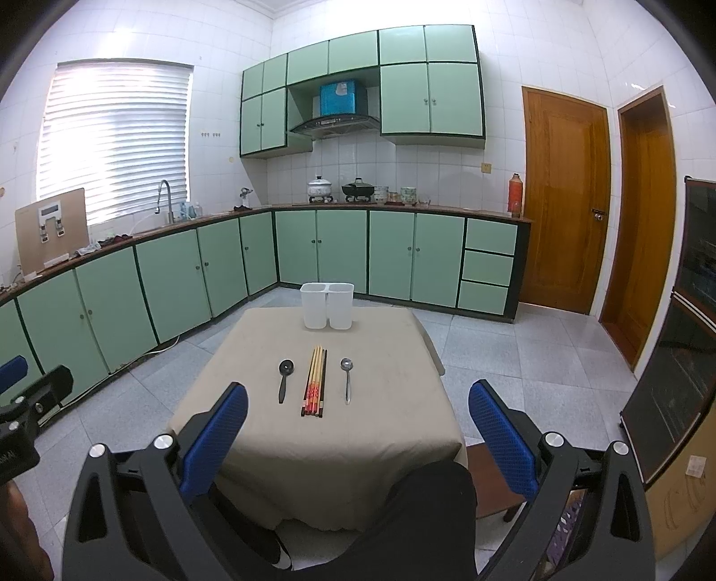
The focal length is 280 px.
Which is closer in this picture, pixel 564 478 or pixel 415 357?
pixel 564 478

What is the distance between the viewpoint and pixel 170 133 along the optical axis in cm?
158.6

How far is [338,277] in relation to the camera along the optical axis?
7.643ft

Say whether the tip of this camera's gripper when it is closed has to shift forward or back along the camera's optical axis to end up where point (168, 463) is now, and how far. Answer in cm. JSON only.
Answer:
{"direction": "back", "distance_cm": 6.8}

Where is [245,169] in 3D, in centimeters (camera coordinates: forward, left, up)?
(250.6, 119.9, 143.7)

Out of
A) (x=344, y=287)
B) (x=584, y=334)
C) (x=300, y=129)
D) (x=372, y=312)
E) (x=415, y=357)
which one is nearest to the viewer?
(x=415, y=357)

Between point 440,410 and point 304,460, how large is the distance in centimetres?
27.5

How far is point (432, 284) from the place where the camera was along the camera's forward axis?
2.016 m

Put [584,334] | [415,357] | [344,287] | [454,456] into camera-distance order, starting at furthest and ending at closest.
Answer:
[584,334]
[344,287]
[415,357]
[454,456]

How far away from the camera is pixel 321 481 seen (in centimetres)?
44.3

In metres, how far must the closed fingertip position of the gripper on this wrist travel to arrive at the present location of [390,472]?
0.413

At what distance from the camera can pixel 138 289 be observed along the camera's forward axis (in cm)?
127.8

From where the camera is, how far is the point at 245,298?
2.203 metres

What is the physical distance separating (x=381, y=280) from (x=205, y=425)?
212.0cm

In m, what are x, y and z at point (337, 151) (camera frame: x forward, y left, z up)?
(2.431, 0.205, 1.517)

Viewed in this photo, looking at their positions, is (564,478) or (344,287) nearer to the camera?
(564,478)

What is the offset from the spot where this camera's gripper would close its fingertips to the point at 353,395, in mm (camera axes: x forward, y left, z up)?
(417, 11, -153)

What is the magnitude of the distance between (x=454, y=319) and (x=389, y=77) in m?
1.959

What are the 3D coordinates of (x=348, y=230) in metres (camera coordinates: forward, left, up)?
(2.121, 0.078, 0.583)

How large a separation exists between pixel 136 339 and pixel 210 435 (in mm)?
1817

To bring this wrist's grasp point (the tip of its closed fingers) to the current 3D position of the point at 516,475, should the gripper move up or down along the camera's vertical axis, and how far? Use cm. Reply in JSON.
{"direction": "down", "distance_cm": 2.5}

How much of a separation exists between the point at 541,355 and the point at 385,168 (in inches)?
80.22

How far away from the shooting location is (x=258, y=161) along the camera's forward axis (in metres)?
2.641

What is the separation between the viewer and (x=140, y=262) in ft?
4.150

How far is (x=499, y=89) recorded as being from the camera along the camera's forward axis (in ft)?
5.236

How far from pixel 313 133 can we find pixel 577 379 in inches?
113.05

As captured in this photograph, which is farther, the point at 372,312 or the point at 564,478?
the point at 372,312
